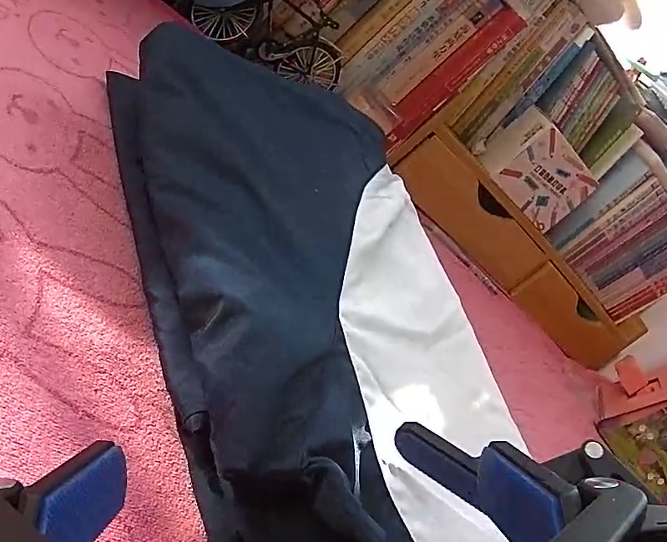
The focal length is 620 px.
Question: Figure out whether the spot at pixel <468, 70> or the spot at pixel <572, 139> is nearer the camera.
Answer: spot at pixel <468, 70>

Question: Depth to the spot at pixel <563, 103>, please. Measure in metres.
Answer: 0.701

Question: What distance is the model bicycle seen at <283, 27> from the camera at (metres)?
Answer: 0.559

